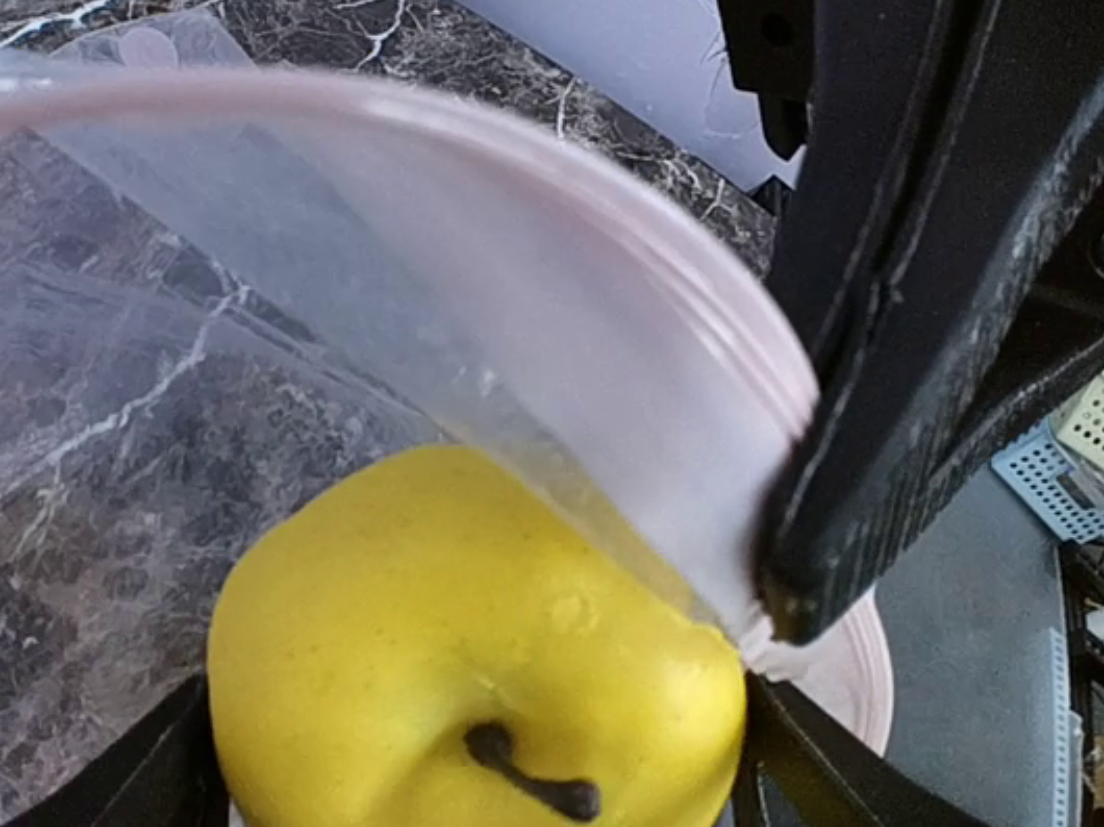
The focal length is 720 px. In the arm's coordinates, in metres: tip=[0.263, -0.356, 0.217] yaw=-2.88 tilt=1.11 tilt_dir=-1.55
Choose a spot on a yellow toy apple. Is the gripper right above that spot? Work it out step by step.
Yellow toy apple: at (434, 665)
Going straight down, the gripper lands at: (483, 714)
Error right in the image ≈ -0.017 m
Error up in the image ≈ 0.002 m
Image right, in the arm's axes = (cos(yaw), sin(yaw)) = (cos(-2.88), sin(-2.88)) = (-0.966, -0.259)
Image up, in the arm's axes = (-sin(yaw), cos(yaw)) = (0.259, -0.966)
Move = error right × image right + error up × image up = -0.017 × (-0.966, -0.259) + 0.002 × (0.259, -0.966) = (0.017, 0.002) m
New position = tip + move = (0.263, -0.356) + (0.017, 0.002) = (0.280, -0.354) m
Length of the move = √(0.017² + 0.002²) = 0.017 m
Lined up (within 0.02 m)? 0.017 < 0.02, so yes
